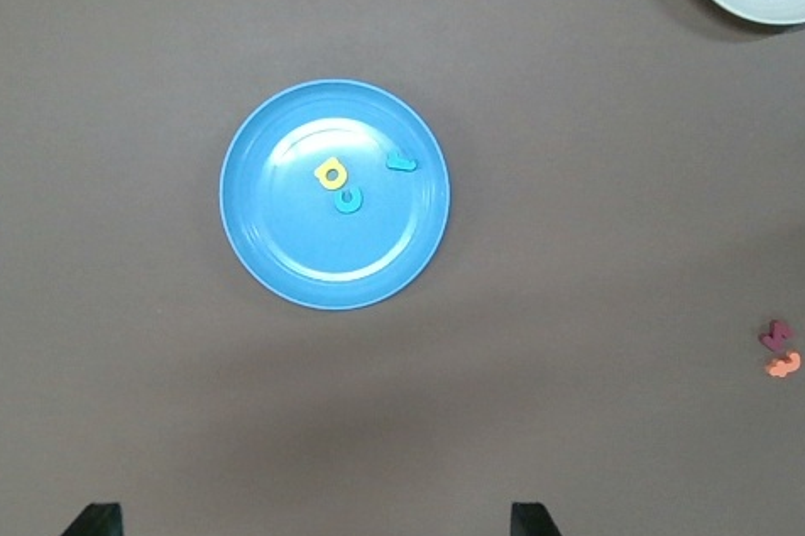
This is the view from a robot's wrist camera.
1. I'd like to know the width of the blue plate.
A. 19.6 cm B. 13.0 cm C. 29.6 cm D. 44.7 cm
A
